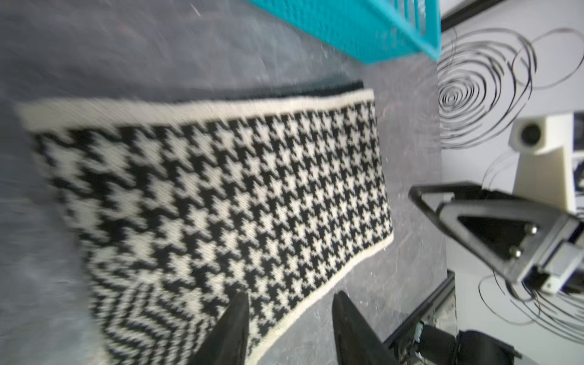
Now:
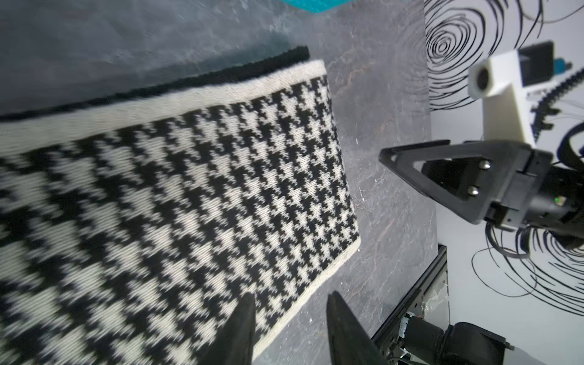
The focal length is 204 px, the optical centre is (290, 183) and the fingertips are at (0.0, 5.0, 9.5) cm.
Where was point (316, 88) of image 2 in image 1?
[369, 108]
